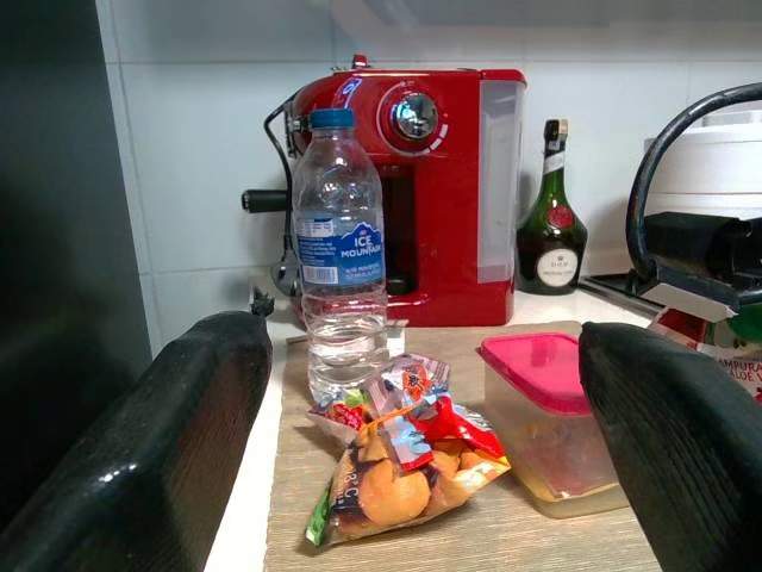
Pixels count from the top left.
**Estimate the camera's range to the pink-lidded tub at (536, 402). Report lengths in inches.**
9.3

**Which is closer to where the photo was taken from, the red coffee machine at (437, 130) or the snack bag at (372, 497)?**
snack bag

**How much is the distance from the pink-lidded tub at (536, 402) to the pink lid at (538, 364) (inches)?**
1.4

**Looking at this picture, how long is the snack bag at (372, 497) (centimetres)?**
9.4

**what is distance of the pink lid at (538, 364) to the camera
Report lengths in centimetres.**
26.7

